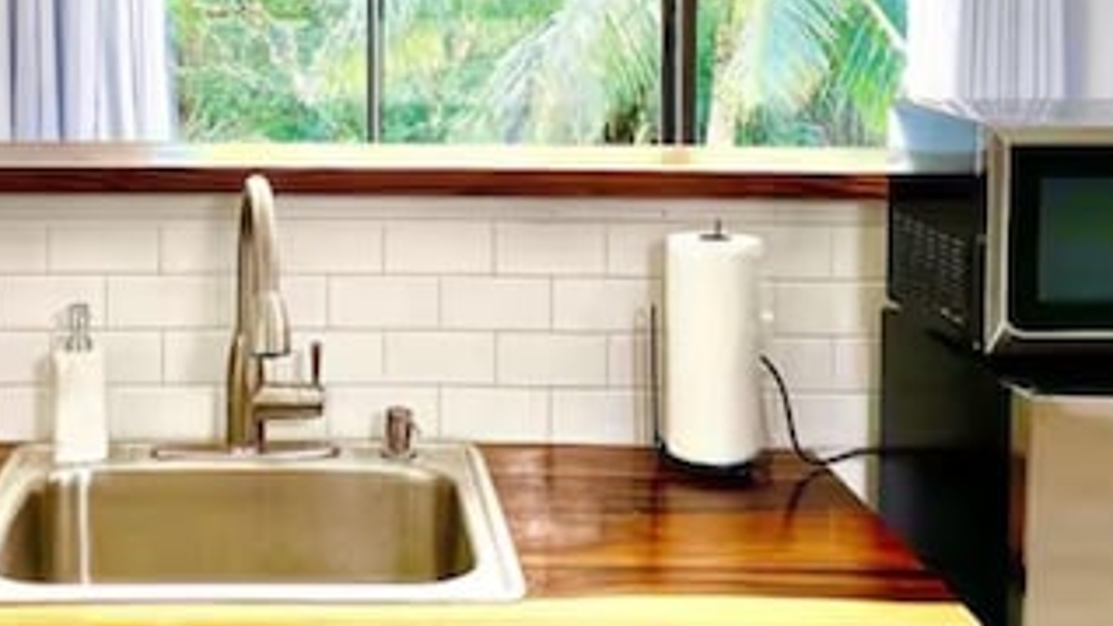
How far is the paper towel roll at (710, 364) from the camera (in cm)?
199.9
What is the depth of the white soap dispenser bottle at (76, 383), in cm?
205.1
